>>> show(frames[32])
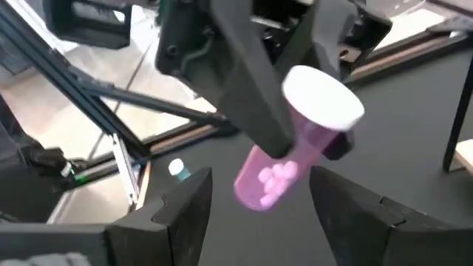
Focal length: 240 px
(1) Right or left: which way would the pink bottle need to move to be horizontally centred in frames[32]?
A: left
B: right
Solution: A: left
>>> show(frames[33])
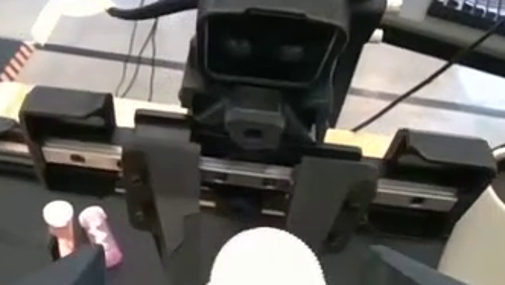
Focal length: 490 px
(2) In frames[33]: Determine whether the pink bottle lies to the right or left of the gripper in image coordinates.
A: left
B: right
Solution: A: left
